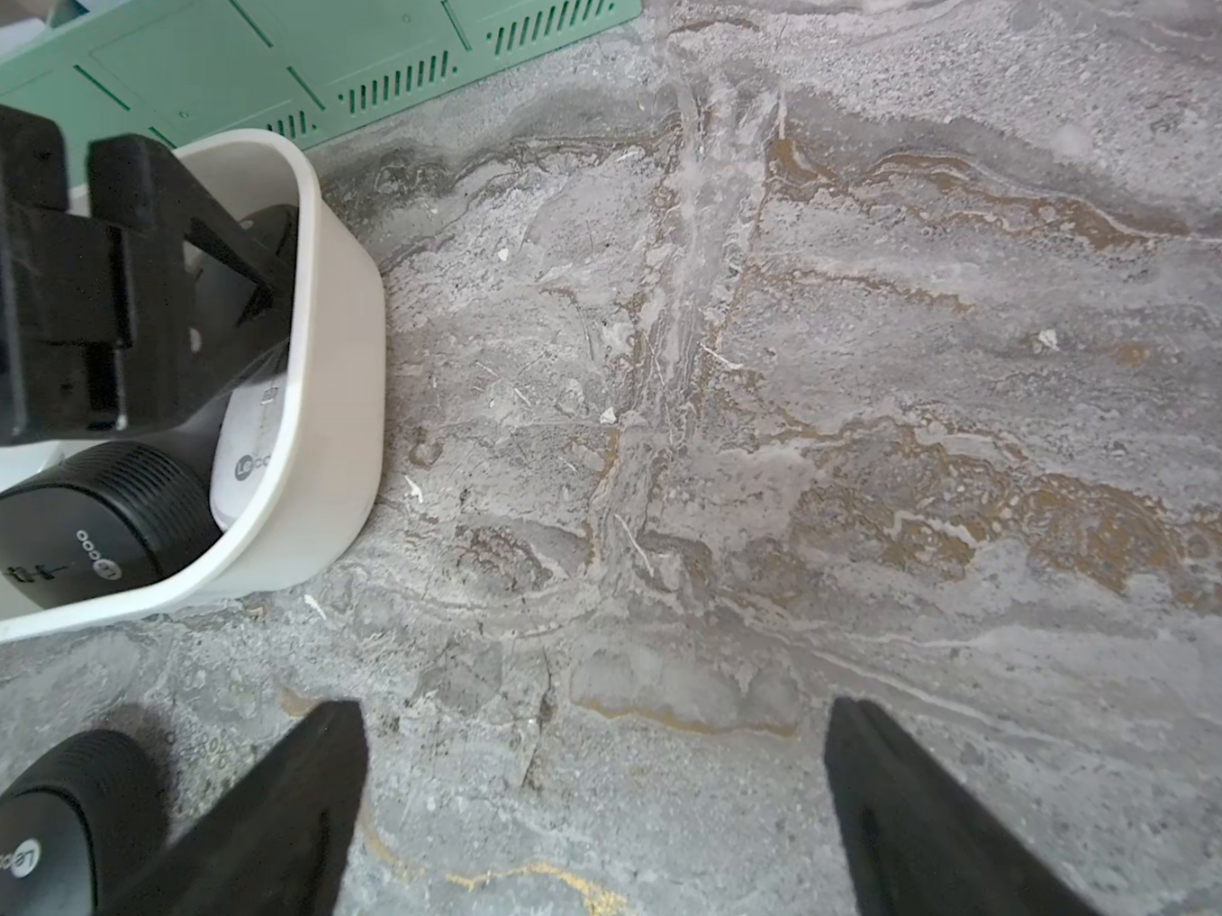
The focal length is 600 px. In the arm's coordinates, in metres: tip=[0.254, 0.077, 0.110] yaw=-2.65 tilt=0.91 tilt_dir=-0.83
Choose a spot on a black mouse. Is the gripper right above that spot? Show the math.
Black mouse: pixel (73, 828)
Where the gripper would land: (702, 701)
Error right in the picture ~ -0.203 m
Error up in the picture ~ -0.039 m
Picture right, in the arm's axes = (cos(yaw), sin(yaw)) = (cos(-2.65), sin(-2.65)) = (-0.882, -0.472)
Picture up, in the arm's axes = (-sin(yaw), cos(yaw)) = (0.472, -0.882)
Move = error right * picture right + error up * picture up = -0.203 * (-0.882, -0.472) + (-0.039) * (0.472, -0.882) = (0.161, 0.130) m
Target = tip + move = (0.254, 0.077) + (0.161, 0.130) = (0.415, 0.207) m
Distance to move = sqrt(0.161**2 + 0.130**2) = 0.207 m
Lined up (within 0.02 m)? 0.207 >= 0.02, so no
